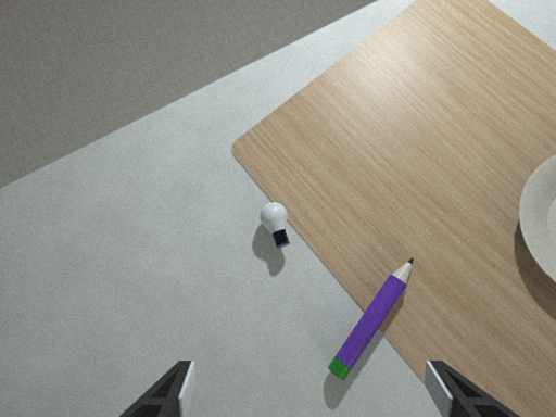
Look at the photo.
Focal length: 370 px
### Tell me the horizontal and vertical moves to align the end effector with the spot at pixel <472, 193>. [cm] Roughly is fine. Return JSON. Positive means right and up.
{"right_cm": 17, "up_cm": 2}

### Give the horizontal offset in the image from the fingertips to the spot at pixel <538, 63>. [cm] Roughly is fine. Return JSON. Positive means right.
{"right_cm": 25}

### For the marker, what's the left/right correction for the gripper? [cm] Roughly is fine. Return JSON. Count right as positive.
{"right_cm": 7}

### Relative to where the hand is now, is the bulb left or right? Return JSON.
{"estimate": "left"}

